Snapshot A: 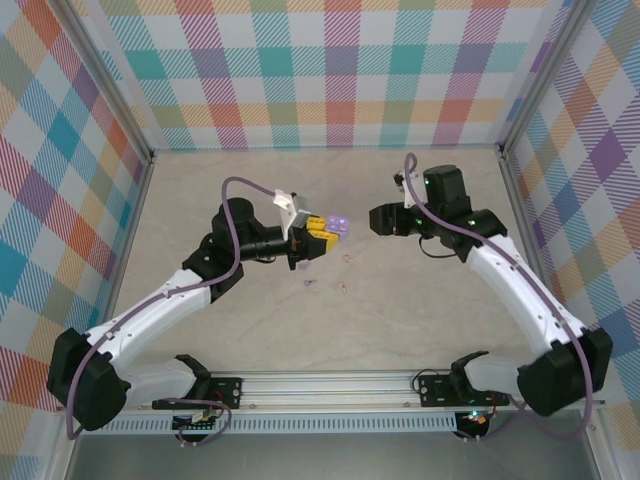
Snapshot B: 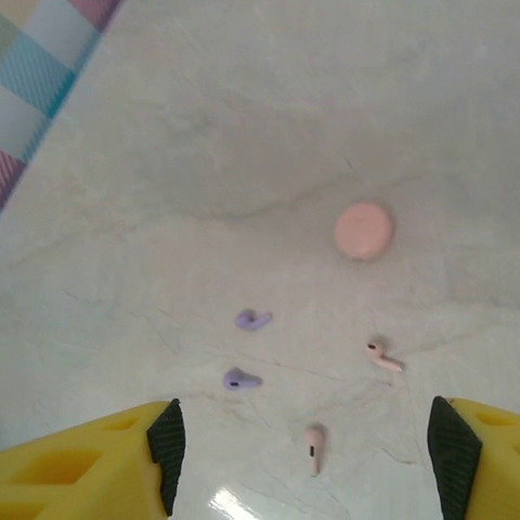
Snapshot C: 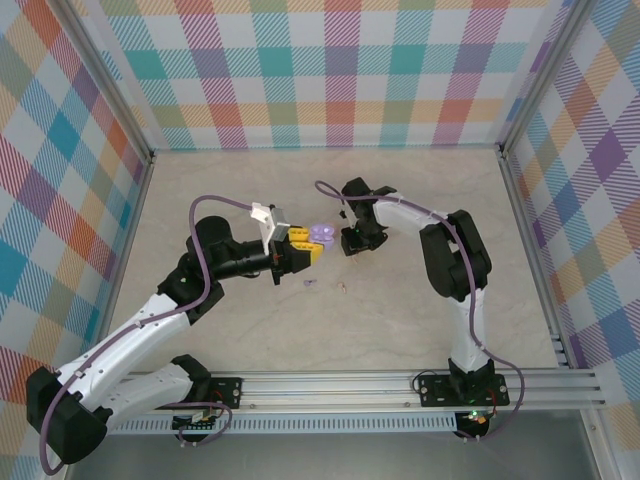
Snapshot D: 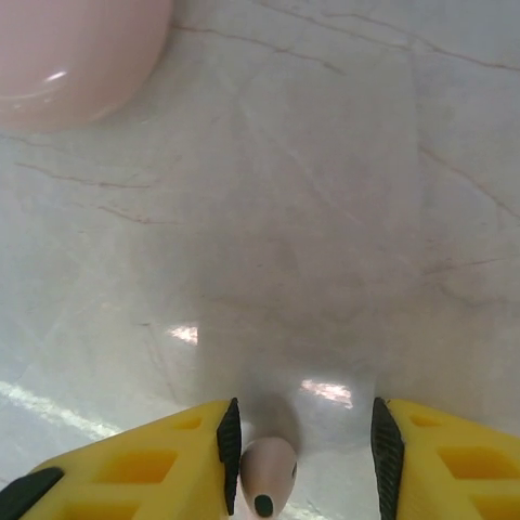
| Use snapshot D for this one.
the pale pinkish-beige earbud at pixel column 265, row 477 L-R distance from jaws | left: 0.8 centimetres |
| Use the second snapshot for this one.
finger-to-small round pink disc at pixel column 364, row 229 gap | 26.7 centimetres |
